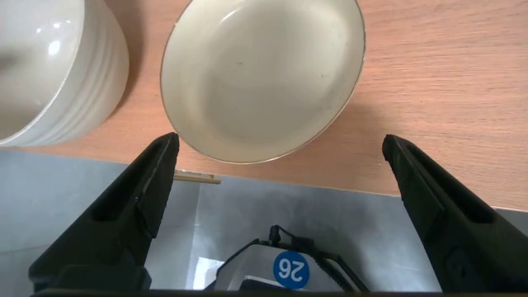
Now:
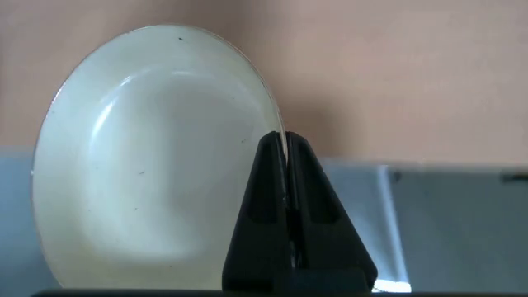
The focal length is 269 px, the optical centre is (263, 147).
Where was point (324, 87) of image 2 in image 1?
[389, 119]
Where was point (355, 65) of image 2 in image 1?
[423, 99]
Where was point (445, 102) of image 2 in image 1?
[525, 144]
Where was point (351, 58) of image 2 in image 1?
[418, 91]
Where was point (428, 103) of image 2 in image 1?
[504, 144]
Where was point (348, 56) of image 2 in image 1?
[416, 90]
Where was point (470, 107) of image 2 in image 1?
out of view
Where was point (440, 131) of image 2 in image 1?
[518, 175]
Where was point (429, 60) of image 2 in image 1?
[508, 98]
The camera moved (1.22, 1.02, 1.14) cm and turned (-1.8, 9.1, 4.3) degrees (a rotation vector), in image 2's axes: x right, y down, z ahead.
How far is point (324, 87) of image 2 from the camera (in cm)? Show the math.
Same point in image 1: (389, 119)
Lens distortion: small
Corrected for the turn = (389, 119) rotated by (1.8, -9.1, -4.3) degrees = (338, 105)
Parallax in y = 105 - 87 = 18 px
Pixels from centre = 105 - 147 = -42 px
Depth = (focal length * move down - pixels from centre * move ahead) / parallax = (269 * 1.02 - (-42) * 1.14) / 18 = (274.38 - (-47.88)) / 18 = 322.26 / 18 = 17.9 cm
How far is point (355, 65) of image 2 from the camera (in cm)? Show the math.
Same point in image 1: (423, 99)
Lens distortion: small
Corrected for the turn = (423, 99) rotated by (1.8, -9.1, -4.3) degrees = (367, 85)
Parallax in y = 85 - 65 = 20 px
Pixels from centre = 85 - 147 = -62 px
Depth = (focal length * move down - pixels from centre * move ahead) / parallax = (269 * 1.02 - (-62) * 1.14) / 20 = (274.38 - (-70.68)) / 20 = 345.06 / 20 = 17.3 cm
